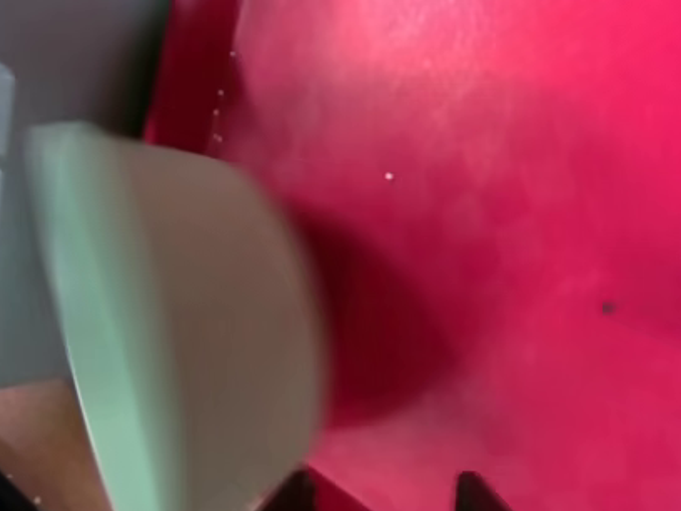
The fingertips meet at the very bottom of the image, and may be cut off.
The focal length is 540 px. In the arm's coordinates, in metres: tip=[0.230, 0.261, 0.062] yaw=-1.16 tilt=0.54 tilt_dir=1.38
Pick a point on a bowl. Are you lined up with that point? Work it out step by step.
Bowl: at (172, 333)
Going straight down, the gripper lands at: (491, 390)
Error right in the picture ~ -0.046 m
Error up in the picture ~ 0.025 m
Picture right, in the arm's axes = (cos(yaw), sin(yaw)) = (cos(-1.16), sin(-1.16)) = (0.399, -0.917)
Picture up, in the arm's axes = (-sin(yaw), cos(yaw)) = (0.917, 0.399)
Move = error right * picture right + error up * picture up = -0.046 * (0.399, -0.917) + 0.025 * (0.917, 0.399) = (0.005, 0.052) m
New position = tip + move = (0.230, 0.261) + (0.005, 0.052) = (0.235, 0.313) m
Distance to move = sqrt(0.005**2 + 0.052**2) = 0.052 m
Lined up (within 0.02 m)? 0.052 >= 0.02, so no
